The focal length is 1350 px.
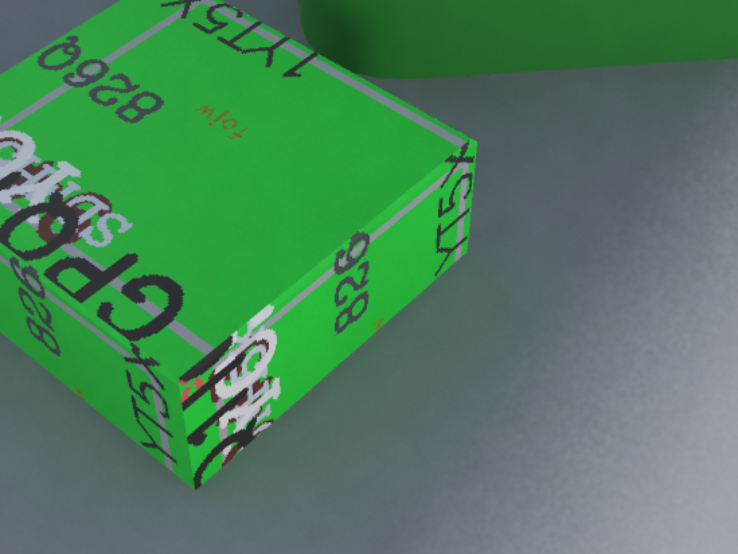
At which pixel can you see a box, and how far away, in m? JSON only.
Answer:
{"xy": [183, 215], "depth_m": 0.229}

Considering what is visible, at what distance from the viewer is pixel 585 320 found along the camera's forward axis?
0.254 meters

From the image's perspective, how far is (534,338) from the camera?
9.87 inches

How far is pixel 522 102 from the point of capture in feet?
0.968

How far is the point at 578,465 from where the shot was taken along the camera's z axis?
23.2 cm

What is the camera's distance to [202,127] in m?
0.244

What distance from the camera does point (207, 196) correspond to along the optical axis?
0.761 feet

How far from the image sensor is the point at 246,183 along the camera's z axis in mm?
234
